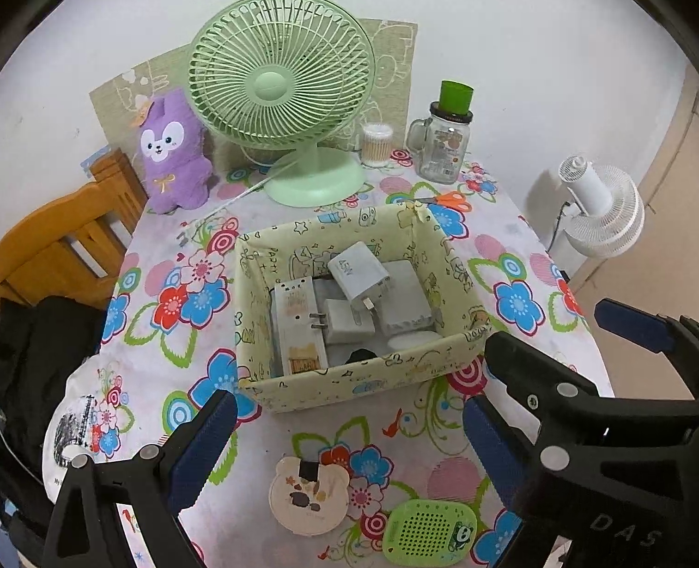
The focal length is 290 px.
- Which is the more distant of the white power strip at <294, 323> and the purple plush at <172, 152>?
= purple plush
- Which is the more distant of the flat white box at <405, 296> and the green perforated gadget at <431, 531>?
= flat white box
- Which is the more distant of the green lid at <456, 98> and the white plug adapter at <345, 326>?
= green lid
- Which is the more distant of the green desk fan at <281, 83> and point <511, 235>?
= point <511, 235>
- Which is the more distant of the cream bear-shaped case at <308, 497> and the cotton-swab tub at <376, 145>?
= cotton-swab tub
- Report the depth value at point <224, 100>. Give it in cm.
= 24.2
